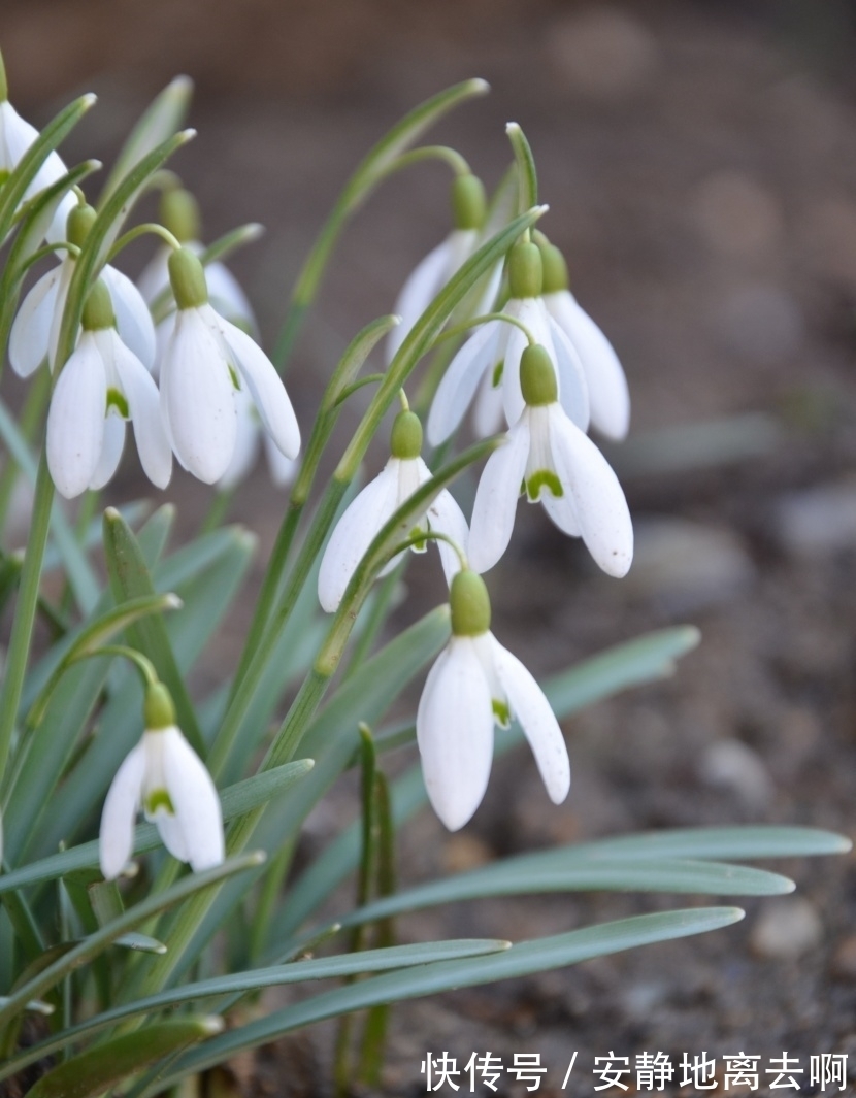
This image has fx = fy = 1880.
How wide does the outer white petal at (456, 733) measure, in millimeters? 9
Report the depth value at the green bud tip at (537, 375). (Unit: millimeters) 233
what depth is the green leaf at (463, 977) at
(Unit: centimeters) 25.2
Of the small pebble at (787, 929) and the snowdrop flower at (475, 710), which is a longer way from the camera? small pebble
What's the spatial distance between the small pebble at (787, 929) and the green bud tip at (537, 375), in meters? 0.149
